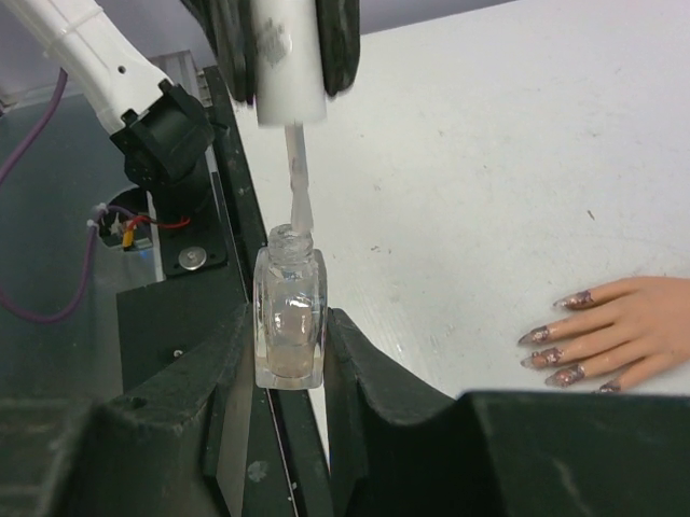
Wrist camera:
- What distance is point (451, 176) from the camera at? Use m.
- about 0.563 metres
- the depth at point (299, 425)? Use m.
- about 0.417 metres
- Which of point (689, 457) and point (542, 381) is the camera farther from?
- point (542, 381)
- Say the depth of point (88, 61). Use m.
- about 0.371 metres
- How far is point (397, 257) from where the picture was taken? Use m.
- about 0.504 metres
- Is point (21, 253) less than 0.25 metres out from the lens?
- no
